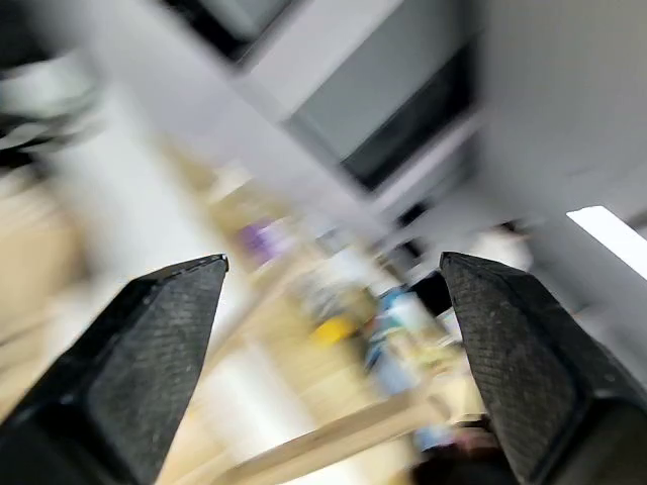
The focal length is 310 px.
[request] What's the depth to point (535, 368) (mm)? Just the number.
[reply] 57
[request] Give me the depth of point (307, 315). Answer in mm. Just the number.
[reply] 804
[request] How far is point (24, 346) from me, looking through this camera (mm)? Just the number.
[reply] 276
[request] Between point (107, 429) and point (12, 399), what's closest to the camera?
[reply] point (107, 429)
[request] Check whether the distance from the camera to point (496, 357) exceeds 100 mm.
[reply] No.
